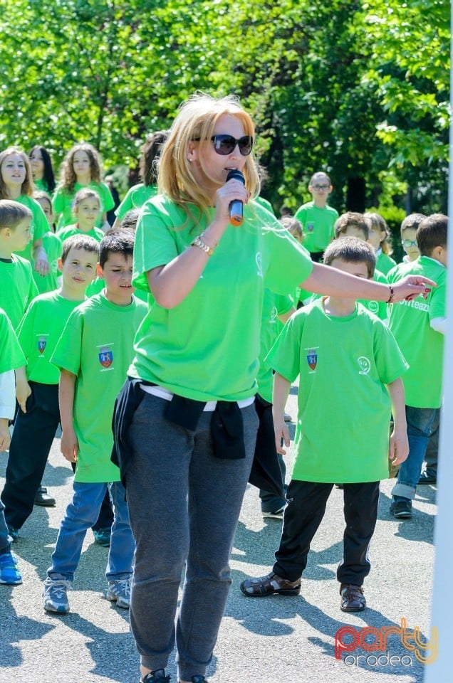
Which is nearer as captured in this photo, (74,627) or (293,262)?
(293,262)

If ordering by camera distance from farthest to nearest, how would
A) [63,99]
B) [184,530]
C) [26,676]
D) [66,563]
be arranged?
[63,99]
[66,563]
[26,676]
[184,530]

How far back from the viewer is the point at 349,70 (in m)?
22.4

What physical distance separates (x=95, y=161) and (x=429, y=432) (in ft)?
16.0

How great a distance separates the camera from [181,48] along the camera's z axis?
57.1 feet

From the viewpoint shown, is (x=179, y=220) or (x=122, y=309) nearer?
(x=179, y=220)

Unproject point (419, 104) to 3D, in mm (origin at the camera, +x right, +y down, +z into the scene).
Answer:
(2727, -3339, 14555)

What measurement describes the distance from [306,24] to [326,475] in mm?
20305

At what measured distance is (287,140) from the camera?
23188 mm

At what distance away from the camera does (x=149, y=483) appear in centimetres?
324

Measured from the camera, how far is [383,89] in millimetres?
14992

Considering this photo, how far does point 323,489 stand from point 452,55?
2.90 metres

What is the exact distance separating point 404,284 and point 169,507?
3.82 feet

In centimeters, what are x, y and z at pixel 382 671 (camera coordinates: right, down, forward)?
(62, 131, 408)

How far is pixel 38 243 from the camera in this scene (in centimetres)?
803

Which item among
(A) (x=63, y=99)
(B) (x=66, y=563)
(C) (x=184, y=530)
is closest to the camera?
(C) (x=184, y=530)

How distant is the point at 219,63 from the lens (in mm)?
19125

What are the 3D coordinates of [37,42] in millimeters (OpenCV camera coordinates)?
(-3146, -4982, 17172)

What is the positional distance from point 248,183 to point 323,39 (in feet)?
65.6

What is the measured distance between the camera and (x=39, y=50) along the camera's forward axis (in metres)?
17.1

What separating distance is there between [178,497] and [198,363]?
0.43 meters

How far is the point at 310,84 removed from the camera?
22.8m

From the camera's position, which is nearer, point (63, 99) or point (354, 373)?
point (354, 373)
